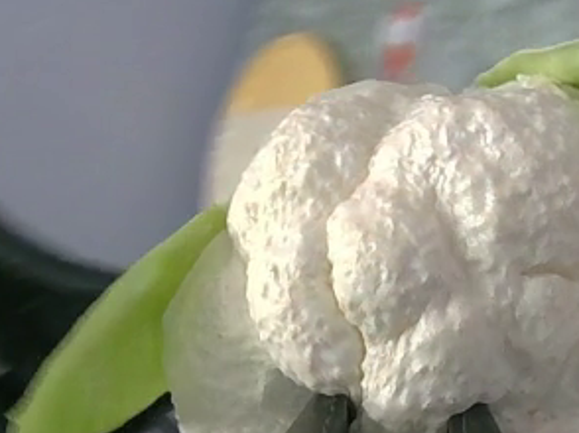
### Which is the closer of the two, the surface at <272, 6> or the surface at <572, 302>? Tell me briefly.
It's the surface at <572, 302>.

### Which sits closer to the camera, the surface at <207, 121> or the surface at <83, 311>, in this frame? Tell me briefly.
the surface at <83, 311>

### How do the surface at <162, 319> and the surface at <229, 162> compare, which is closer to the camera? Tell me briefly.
The closer one is the surface at <162, 319>.

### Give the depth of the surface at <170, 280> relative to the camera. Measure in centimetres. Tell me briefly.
I'd estimate 16.0 centimetres.

